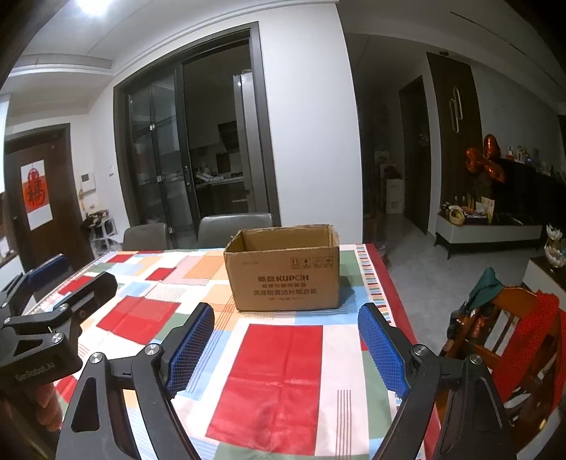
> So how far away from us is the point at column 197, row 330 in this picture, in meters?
0.096 meters
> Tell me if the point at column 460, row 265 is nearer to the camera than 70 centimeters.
no
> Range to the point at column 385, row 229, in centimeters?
280.7 centimeters
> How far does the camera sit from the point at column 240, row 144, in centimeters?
165.6 centimeters
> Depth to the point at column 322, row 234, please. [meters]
0.548 meters
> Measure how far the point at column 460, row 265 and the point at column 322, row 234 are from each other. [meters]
2.054 meters
